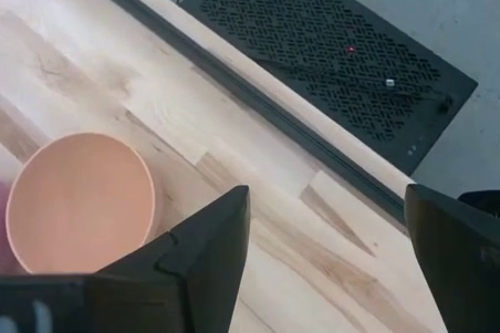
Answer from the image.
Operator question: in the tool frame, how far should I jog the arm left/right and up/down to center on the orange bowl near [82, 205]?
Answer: left 10.2in, then down 6.6in
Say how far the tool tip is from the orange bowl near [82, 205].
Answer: 16.1in
